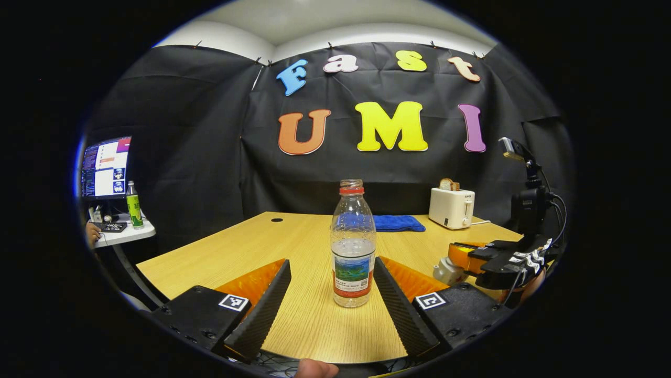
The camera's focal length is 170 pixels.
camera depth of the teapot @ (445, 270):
18 cm.
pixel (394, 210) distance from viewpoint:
73 cm.
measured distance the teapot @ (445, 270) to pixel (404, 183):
56 cm.
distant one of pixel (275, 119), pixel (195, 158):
Pixel (275, 119).
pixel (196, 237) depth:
58 cm.
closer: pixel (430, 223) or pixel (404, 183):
Pixel (430, 223).
